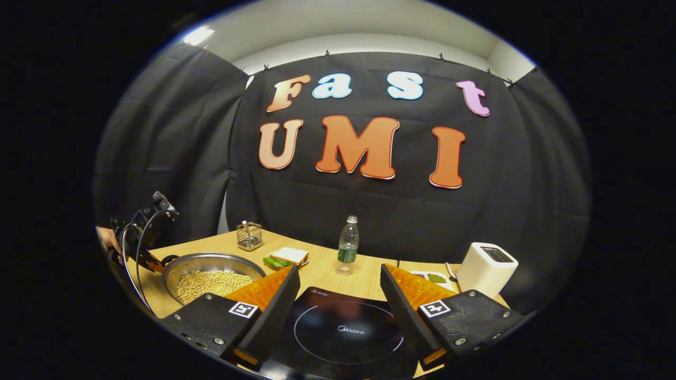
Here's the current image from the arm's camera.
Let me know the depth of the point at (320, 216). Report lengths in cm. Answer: ~79.3 centimeters
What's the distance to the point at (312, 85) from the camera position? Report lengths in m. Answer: ~0.726 meters
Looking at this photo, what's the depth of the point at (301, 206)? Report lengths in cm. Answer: ~81.9 centimeters
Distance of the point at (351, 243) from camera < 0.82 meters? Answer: yes
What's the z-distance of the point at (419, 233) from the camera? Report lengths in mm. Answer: ~669 millimeters
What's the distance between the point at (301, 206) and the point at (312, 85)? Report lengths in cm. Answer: ~74.0 centimeters
